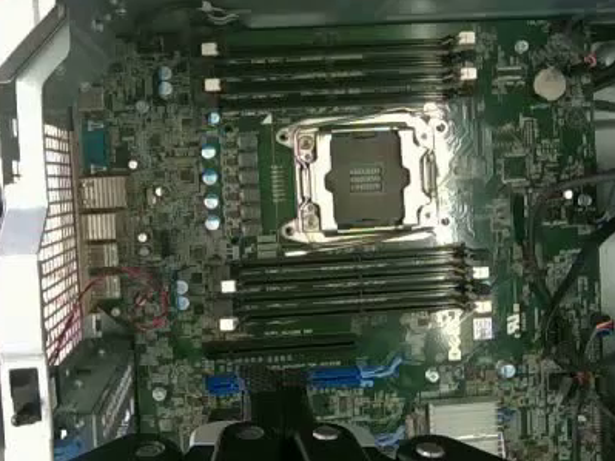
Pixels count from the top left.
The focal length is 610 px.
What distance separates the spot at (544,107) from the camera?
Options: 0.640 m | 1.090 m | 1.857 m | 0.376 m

0.376 m

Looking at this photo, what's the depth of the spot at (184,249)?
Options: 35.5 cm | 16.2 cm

35.5 cm

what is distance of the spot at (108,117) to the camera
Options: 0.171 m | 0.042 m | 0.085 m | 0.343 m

0.343 m

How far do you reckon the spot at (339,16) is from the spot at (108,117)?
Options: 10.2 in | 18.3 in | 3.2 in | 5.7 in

5.7 in

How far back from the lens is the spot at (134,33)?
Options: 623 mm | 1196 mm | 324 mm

324 mm

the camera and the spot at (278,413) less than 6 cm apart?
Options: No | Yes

No

